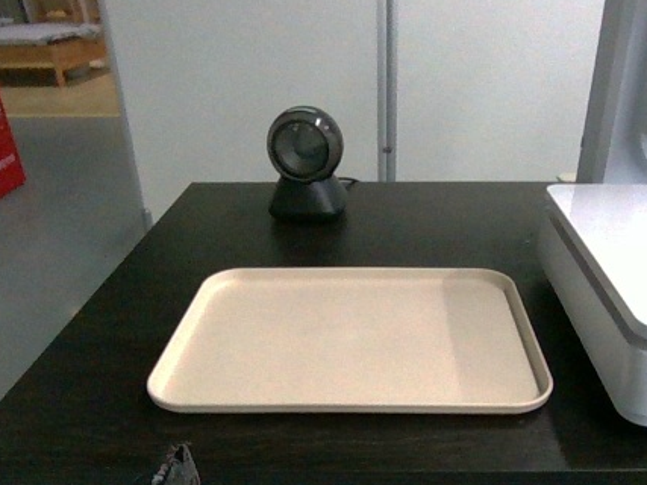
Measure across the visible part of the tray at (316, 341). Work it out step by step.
True size ≈ 30.0 cm
Endpoints: (170, 341), (535, 341)
Size in the image = 535 - 170 = 365 px
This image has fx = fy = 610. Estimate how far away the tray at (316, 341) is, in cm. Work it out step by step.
Distance from the camera = focal length * true size / size in the image = 610 * 30.0 / 365 = 50.1 cm
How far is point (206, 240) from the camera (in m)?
0.712
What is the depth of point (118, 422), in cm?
43.5
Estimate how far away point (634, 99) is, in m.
0.637
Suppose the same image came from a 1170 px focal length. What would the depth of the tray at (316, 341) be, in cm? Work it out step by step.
Distance from the camera = focal length * true size / size in the image = 1170 * 30.0 / 365 = 96.2 cm
